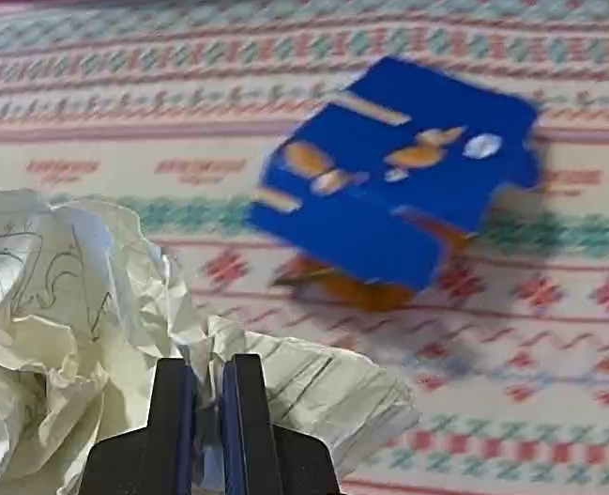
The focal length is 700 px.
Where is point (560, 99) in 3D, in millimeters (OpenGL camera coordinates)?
(110, 61, -281)

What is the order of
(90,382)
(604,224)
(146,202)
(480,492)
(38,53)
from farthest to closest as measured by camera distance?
(38,53)
(146,202)
(604,224)
(480,492)
(90,382)

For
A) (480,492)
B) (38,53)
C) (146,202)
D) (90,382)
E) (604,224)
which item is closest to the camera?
(90,382)

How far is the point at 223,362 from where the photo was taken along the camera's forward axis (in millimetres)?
105

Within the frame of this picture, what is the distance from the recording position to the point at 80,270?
124 millimetres

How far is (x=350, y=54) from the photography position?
31.1 cm

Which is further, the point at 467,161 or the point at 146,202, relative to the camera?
the point at 146,202

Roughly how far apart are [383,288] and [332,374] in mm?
140

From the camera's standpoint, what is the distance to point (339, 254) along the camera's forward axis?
0.722ft

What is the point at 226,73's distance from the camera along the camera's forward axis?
12.82 inches

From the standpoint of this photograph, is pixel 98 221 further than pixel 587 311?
No

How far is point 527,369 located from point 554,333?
0.016m

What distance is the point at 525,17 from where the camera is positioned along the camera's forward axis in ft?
1.002

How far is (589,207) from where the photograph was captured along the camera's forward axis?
253mm

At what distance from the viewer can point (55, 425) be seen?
0.109m

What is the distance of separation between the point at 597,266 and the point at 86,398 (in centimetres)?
19.2

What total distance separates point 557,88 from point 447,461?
0.163m

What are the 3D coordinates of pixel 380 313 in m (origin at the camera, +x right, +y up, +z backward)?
(0.027, -0.023, -0.247)

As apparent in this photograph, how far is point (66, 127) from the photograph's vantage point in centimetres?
33.4

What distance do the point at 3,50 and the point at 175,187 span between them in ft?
0.577

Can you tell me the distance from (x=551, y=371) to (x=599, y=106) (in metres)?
0.118

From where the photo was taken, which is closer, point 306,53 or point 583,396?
point 583,396

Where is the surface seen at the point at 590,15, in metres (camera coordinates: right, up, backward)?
(0.138, 0.105, -0.300)
